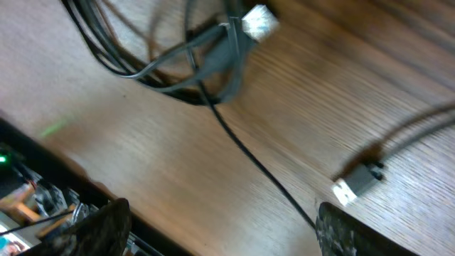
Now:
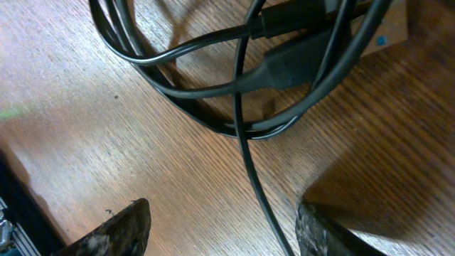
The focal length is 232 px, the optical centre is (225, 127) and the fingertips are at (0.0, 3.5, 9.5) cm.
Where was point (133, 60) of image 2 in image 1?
[131, 76]
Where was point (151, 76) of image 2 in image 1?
[148, 84]
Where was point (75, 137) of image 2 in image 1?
[106, 132]
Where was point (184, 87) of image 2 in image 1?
[169, 82]
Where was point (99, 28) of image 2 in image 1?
[98, 57]
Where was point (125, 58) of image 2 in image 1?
[126, 77]
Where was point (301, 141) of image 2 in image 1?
[249, 97]
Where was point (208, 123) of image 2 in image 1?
[189, 101]
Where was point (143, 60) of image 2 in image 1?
[137, 73]
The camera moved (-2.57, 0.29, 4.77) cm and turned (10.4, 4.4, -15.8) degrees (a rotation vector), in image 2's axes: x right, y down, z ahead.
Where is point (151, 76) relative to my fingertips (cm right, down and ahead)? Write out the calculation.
In image 1: (148, 84)
Lens distortion: too large to triangulate
Depth: about 10.9 cm
Right of the camera = (x - centre x) * depth / focal length = (151 - 225) * 10.9 / 232 = -3.5 cm
Down from the camera = (y - centre y) * depth / focal length = (76 - 127) * 10.9 / 232 = -2.4 cm
From the fingertips = (right, down, depth) - fingertips = (-3.5, -2.4, 10.9) - (0.0, 3.5, 9.5) = (-3.5, -5.9, 1.4) cm
Is that point where the fingertips would close? no
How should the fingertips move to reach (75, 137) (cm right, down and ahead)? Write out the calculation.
In image 1: (106, 132)
Lens distortion: small
Corrected for the turn = (106, 132) rotated by (-10.4, -4.4, 15.8) degrees = (79, 138)
Disparity in x = 79 - 75 = 4 px, too small to triangulate
Depth: about 17.3 cm
Right of the camera = (x - centre x) * depth / focal length = (75 - 225) * 17.3 / 232 = -11.2 cm
Down from the camera = (y - centre y) * depth / focal length = (137 - 127) * 17.3 / 232 = 0.7 cm
From the fingertips = (right, down, depth) - fingertips = (-11.2, 0.7, 17.3) - (0.0, 3.5, 9.5) = (-11.2, -2.8, 7.8) cm
Is that point where the fingertips would close? no
